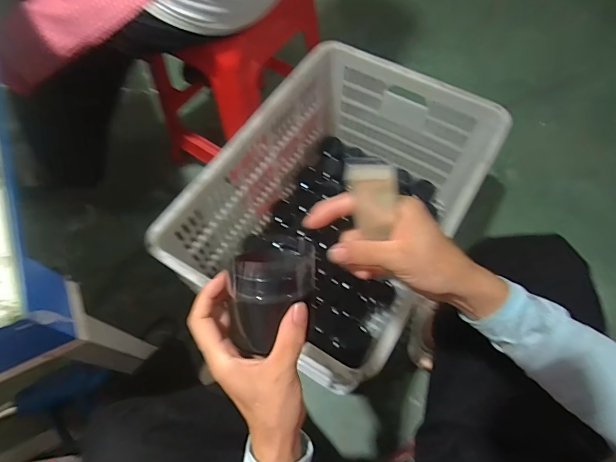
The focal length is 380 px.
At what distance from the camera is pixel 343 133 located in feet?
3.297

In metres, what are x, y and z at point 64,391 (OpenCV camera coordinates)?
(-0.495, 0.326, 0.764)

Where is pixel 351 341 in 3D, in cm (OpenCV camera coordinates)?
(9.4, 23.8, 81.3)

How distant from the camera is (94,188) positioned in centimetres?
98.2

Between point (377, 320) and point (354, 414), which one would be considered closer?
point (354, 414)

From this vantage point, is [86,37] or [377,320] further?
[377,320]

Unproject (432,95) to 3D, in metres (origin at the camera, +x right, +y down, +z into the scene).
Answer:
(0.261, -0.283, 0.784)

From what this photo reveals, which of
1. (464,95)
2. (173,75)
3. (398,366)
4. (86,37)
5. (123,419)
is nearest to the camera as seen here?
(123,419)

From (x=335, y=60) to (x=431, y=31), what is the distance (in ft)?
2.977

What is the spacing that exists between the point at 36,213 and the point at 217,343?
2.883ft

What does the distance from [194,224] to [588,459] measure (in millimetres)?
675

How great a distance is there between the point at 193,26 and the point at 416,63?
125.0 centimetres

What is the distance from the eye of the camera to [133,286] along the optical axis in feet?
3.230

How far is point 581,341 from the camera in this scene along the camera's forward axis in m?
0.293

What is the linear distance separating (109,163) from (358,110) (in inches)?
25.78

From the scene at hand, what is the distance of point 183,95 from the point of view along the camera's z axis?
1000mm

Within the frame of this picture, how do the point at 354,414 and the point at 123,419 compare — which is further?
the point at 354,414

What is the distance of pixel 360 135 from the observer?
0.991 meters

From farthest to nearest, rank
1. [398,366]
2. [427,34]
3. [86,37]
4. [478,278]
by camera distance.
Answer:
[427,34] → [398,366] → [86,37] → [478,278]

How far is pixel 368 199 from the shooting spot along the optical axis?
28.7 centimetres

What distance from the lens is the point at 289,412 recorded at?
0.272 metres

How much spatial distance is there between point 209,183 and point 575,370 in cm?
57.5

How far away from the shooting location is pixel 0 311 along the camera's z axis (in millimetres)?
306
